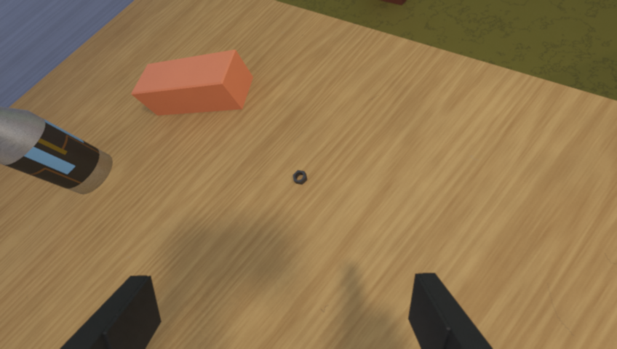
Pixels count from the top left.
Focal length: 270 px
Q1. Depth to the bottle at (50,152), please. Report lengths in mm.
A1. 240mm.

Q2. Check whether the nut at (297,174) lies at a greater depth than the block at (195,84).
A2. No.

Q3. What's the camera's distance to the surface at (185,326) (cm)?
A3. 18.6cm.

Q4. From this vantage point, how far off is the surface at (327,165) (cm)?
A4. 20.9cm.

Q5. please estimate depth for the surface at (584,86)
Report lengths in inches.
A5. 37.4in.

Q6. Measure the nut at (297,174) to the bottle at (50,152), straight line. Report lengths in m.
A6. 0.221m.

